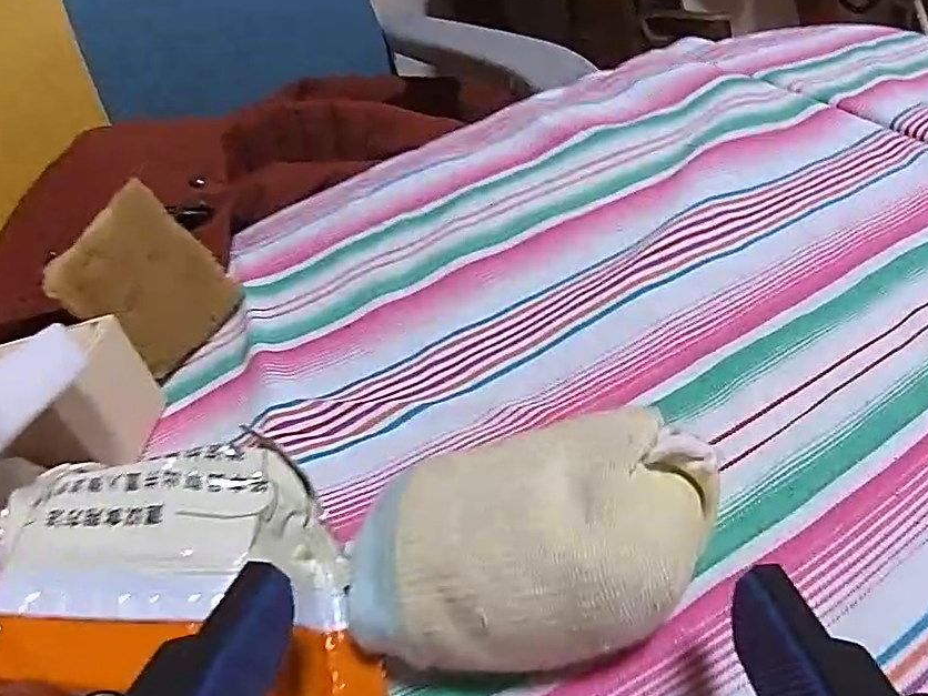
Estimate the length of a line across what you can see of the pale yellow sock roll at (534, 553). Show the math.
True size ~ 4.9 cm
Opposite edges: (510, 436), (559, 671)
Size in pixels = sqrt((559 - 510)**2 + (671 - 436)**2) = 240 px
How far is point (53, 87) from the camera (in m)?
0.652
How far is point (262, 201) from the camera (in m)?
0.392
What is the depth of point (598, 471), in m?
0.128
